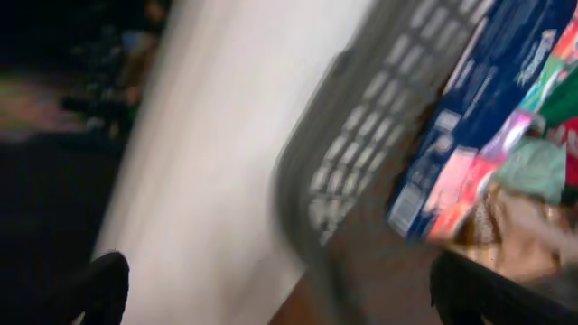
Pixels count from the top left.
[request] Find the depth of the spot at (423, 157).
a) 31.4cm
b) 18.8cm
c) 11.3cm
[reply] a
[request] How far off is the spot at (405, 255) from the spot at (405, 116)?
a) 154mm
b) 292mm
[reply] a
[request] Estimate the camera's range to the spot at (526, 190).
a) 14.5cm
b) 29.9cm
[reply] b
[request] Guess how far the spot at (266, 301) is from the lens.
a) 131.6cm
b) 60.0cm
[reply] b
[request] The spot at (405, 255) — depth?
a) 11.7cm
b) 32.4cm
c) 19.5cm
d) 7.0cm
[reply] b
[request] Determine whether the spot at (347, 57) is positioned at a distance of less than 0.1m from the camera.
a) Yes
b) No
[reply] b
